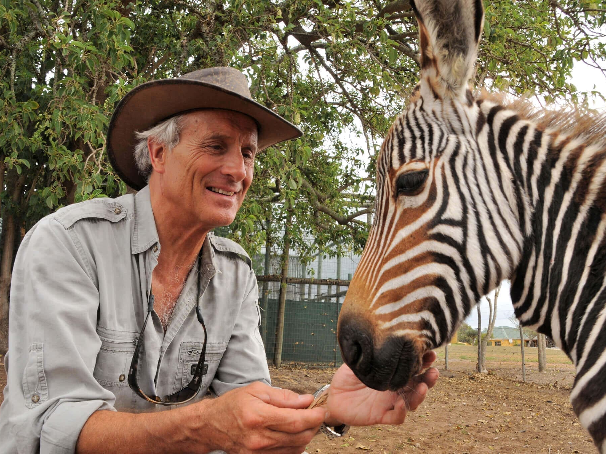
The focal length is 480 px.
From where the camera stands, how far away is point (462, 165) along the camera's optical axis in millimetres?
1606

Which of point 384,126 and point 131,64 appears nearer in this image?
point 131,64

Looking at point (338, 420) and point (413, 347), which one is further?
point (338, 420)

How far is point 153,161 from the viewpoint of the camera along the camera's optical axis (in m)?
2.50

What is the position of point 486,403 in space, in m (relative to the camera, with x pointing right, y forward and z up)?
(3.19, 8.51, -3.08)

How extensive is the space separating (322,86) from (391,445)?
4.93 m

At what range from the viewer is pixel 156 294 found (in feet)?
7.80

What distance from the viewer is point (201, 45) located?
236 inches

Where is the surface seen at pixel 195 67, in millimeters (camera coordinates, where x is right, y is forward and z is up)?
(-1415, 6376, 2102)

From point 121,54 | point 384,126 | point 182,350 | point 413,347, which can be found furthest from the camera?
point 384,126

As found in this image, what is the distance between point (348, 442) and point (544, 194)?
4.79m

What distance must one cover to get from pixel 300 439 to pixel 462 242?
2.77ft

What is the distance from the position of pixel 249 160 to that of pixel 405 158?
1.16m

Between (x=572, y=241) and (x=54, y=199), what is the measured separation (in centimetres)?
451

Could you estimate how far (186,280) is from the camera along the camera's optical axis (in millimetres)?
2531

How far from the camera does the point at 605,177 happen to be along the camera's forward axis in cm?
145

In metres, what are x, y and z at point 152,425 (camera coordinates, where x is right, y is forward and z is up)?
(-0.52, 1.65, -0.68)

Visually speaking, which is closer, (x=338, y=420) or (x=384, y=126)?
(x=338, y=420)

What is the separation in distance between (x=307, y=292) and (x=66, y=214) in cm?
1008

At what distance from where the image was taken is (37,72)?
24.1ft

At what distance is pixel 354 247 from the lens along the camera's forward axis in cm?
926

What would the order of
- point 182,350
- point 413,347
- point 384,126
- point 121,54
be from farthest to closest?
point 384,126 → point 121,54 → point 182,350 → point 413,347

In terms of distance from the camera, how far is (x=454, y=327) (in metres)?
1.58
